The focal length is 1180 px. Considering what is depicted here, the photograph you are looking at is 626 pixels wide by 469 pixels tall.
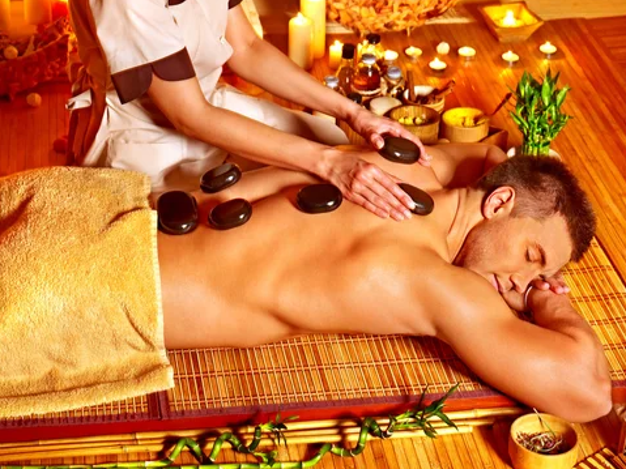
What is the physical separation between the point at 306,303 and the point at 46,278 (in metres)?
0.61

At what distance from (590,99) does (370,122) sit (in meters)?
1.43

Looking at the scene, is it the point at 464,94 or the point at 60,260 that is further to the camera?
the point at 464,94

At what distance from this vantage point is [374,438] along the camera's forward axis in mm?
2972

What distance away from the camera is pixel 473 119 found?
389 centimetres

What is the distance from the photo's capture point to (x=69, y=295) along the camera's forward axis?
8.95 feet

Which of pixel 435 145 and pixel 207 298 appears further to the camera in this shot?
pixel 435 145

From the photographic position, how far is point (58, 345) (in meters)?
2.76

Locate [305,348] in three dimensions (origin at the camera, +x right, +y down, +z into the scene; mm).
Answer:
(-20, 295, 3081)

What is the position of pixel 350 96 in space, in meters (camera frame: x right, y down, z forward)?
(0.13, -0.46, 3.95)

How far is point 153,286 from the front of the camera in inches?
109

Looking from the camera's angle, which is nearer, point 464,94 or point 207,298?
point 207,298

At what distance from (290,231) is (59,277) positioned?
552 millimetres

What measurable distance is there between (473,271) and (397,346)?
309mm

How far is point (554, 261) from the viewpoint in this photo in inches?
113

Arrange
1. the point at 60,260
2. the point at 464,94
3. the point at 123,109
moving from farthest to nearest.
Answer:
the point at 464,94 > the point at 123,109 > the point at 60,260

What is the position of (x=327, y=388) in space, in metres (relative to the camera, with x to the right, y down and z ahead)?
(0.04, 0.39, 2.96)

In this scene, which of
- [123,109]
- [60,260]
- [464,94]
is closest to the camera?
[60,260]

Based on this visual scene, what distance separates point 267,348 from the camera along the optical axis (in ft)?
10.1

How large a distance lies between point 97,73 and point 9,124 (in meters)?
1.02

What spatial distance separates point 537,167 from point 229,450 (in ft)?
3.40

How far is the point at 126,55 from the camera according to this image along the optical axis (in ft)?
9.78

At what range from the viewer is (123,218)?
2.84 metres
